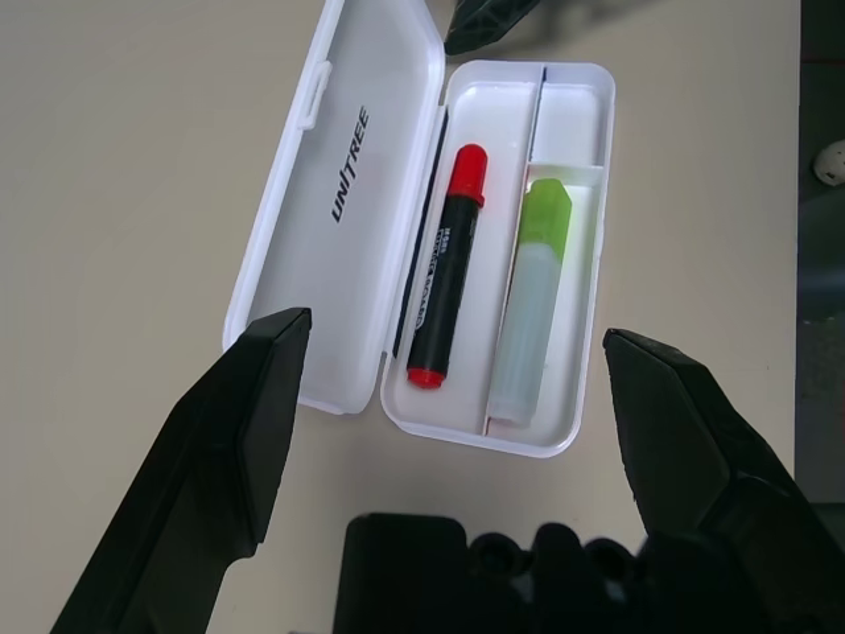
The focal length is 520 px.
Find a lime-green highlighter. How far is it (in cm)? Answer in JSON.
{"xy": [547, 205], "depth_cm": 23.9}
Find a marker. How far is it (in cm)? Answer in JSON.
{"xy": [465, 201], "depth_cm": 25.1}
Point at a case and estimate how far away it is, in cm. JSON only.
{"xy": [350, 208], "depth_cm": 21.8}
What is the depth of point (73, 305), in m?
0.300
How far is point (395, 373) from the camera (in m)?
0.240
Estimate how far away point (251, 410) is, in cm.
8.6
